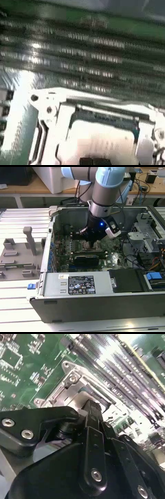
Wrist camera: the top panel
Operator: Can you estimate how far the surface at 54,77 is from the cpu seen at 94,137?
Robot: 0.048 metres
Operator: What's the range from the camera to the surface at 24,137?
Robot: 0.183 metres
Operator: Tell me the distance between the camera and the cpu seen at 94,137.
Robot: 0.174 metres
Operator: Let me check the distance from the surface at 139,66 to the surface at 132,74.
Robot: 0.007 metres
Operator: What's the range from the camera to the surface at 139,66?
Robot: 0.183 metres
